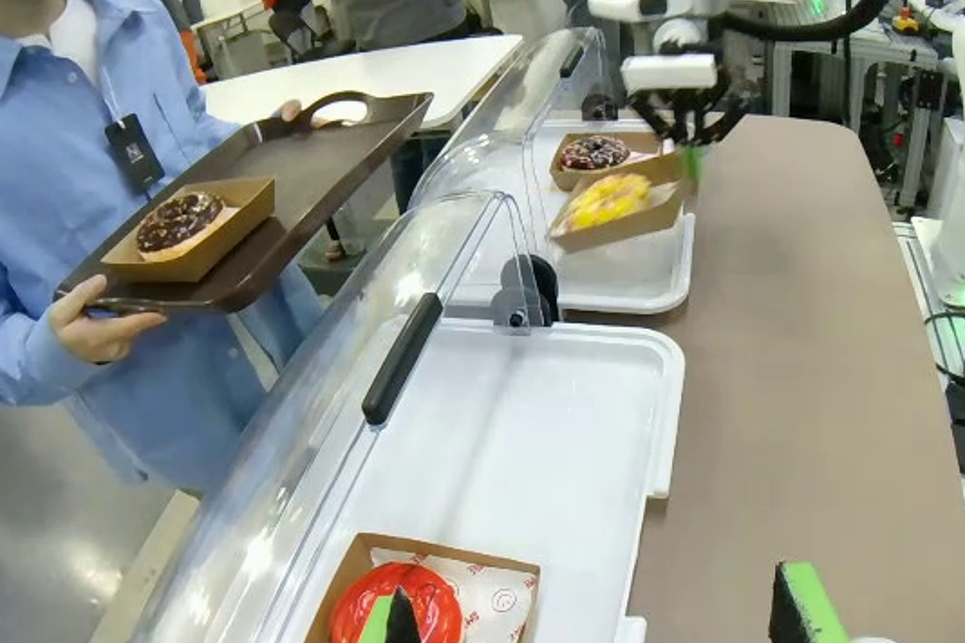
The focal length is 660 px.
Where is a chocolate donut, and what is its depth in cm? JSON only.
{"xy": [599, 150], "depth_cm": 82.9}
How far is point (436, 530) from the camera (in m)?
0.49
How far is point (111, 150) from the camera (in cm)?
51.6
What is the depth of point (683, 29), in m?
0.49
